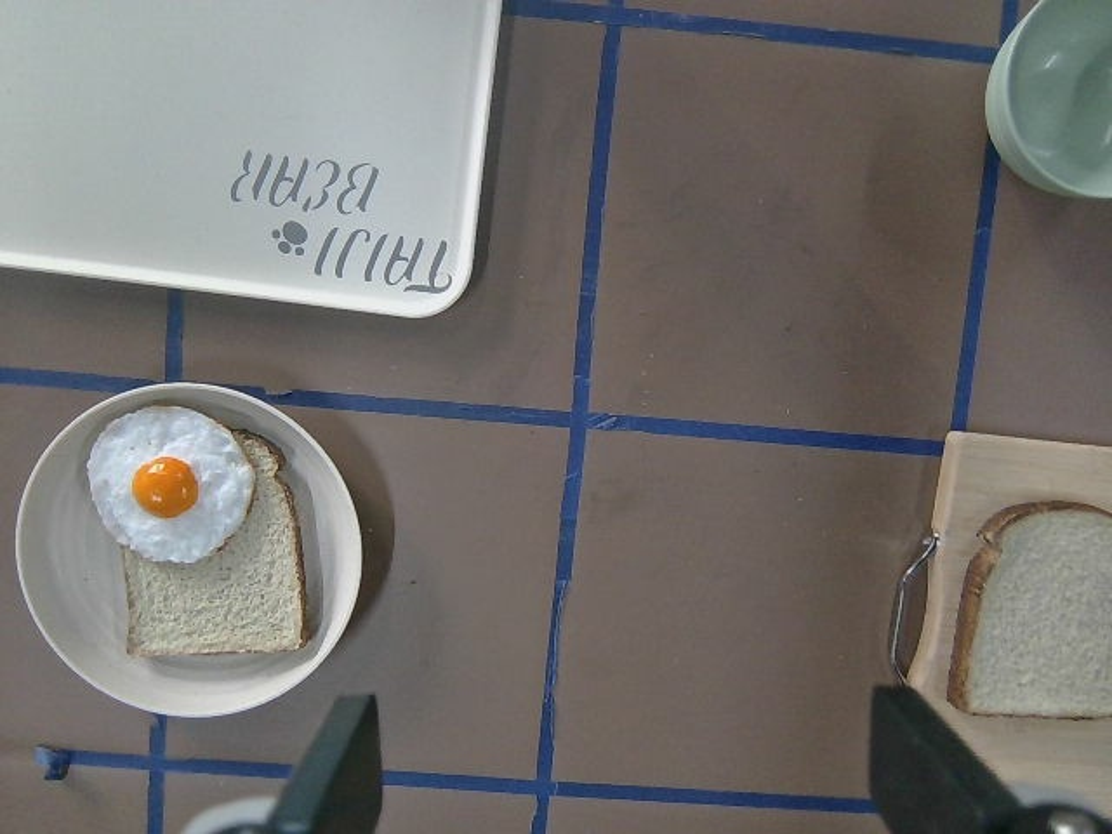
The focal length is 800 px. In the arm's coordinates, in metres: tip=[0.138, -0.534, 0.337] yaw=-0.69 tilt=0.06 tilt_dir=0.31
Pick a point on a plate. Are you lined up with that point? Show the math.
Plate: pixel (66, 556)
Going straight down, the gripper lands at: (565, 486)
Gap right in the image ≈ -0.300 m
Gap up in the image ≈ -0.035 m
Image right, in the arm's axes = (cos(yaw), sin(yaw)) = (cos(-0.69), sin(-0.69)) = (0.771, -0.637)
Image up, in the arm's axes = (-sin(yaw), cos(yaw)) = (0.637, 0.771)
Move = gap right × image right + gap up × image up = -0.300 × (0.771, -0.637) + (-0.035) × (0.637, 0.771) = (-0.254, 0.164) m
New position = tip + move = (0.138, -0.534) + (-0.254, 0.164) = (-0.116, -0.370) m
Distance to move = √((-0.254)² + 0.164²) = 0.302 m
Lined up (within 0.02 m)? 0.302 ≥ 0.02, so no
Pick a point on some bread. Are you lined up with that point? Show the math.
Bread: pixel (1032, 642)
Going straight down, the gripper lands at: (565, 486)
Gap right in the image ≈ 0.284 m
Gap up in the image ≈ -0.101 m
Image right, in the arm's axes = (cos(yaw), sin(yaw)) = (cos(-0.69), sin(-0.69)) = (0.771, -0.637)
Image up, in the arm's axes = (-sin(yaw), cos(yaw)) = (0.637, 0.771)
Move = gap right × image right + gap up × image up = 0.284 × (0.771, -0.637) + (-0.101) × (0.637, 0.771) = (0.155, -0.259) m
New position = tip + move = (0.138, -0.534) + (0.155, -0.259) = (0.293, -0.793) m
Distance to move = √(0.155² + (-0.259)²) = 0.302 m
Lined up (within 0.02 m)? 0.302 ≥ 0.02, so no
